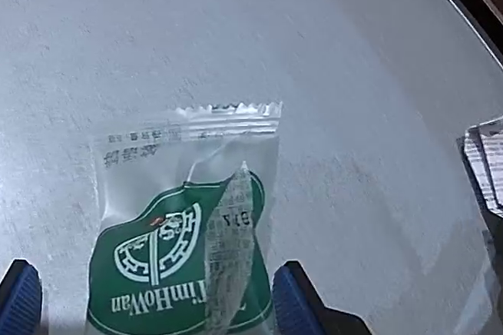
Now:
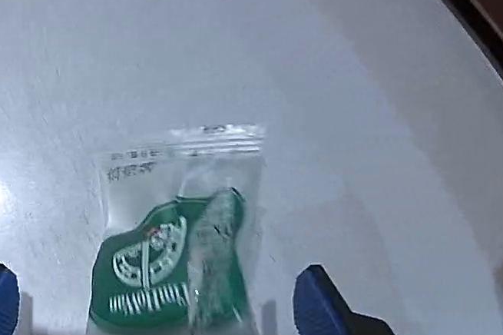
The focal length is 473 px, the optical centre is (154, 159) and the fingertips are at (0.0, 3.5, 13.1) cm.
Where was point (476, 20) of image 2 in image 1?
[479, 10]
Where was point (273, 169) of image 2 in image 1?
[285, 153]
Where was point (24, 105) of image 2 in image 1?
[10, 85]
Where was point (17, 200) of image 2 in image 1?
[2, 188]
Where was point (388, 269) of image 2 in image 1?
[406, 260]
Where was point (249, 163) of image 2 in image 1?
[264, 145]
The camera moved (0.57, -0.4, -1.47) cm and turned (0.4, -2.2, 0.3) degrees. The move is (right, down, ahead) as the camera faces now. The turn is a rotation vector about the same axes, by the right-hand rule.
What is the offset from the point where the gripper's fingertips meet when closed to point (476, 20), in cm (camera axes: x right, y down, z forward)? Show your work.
In image 1: (479, 10)
Lens distortion: too large to triangulate
Depth by eye ≈ 22.9 cm
Right of the camera ≈ 19.6 cm
Down from the camera ≈ -8.5 cm
From the fingertips = (right, down, depth) − fingertips = (19.6, -8.5, 22.9) − (0.0, 3.5, 13.1) = (19.6, -12.0, 9.8) cm
Between the fingers? no
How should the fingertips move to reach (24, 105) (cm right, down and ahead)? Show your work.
In image 1: (10, 85)
Lens distortion: too large to triangulate
Depth by eye ≈ 16.7 cm
Right of the camera = (x − centre x) × depth ÷ focal length = (24 − 154) × 16.7 ÷ 473 = -4.6 cm
Down from the camera = (y − centre y) × depth ÷ focal length = (105 − 159) × 16.7 ÷ 473 = -1.9 cm
From the fingertips = (right, down, depth) − fingertips = (-4.6, -1.9, 16.7) − (0.0, 3.5, 13.1) = (-4.6, -5.4, 3.6) cm
Between the fingers? no
